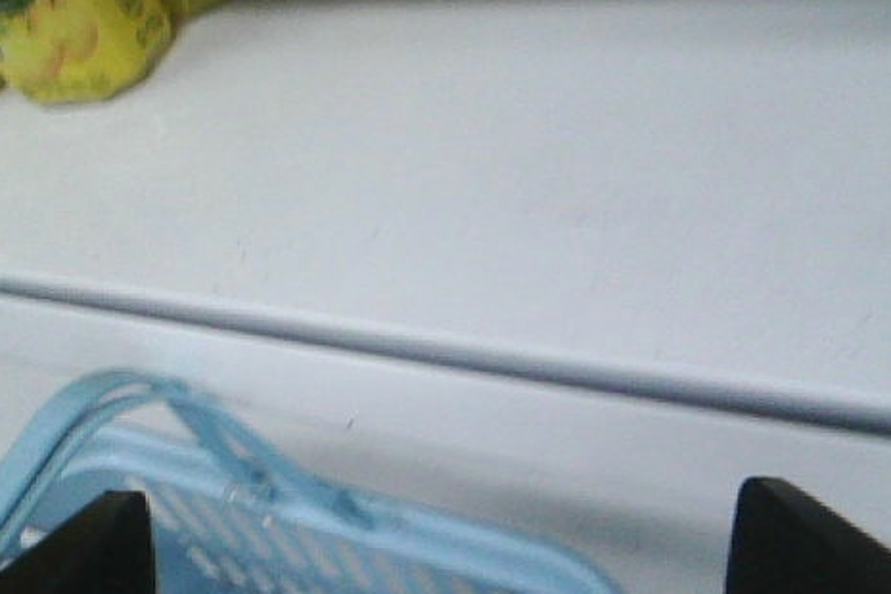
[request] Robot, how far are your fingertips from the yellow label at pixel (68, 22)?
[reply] It measures 30.8 cm.
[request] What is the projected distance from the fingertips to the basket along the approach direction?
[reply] Roughly 24.6 cm ahead of the tips.
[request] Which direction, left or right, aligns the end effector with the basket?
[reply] left
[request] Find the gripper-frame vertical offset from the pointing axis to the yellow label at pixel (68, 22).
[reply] It's 4.8 cm up in the gripper's frame.
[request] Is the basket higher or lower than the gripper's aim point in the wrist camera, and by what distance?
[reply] Moving 17.8 cm down aligns it.
